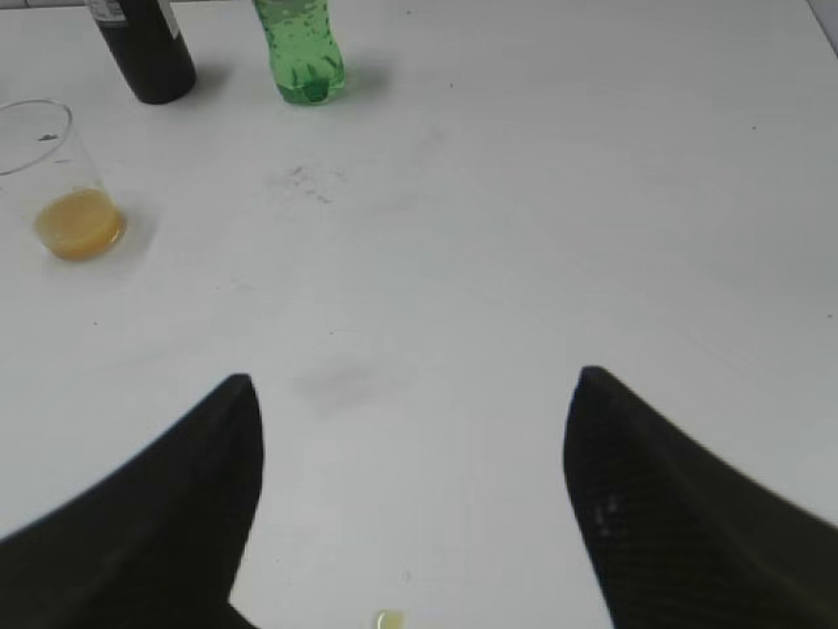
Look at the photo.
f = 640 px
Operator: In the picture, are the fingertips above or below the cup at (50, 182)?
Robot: The fingertips appear below the cup at (50, 182) in the picture.
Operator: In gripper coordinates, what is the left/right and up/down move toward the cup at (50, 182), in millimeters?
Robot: Shift 226 mm left and 35 mm down.
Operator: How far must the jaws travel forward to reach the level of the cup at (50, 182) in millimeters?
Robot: Still 309 mm.
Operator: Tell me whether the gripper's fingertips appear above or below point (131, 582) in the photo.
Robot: The gripper's fingertips appear above point (131, 582) in the photo.
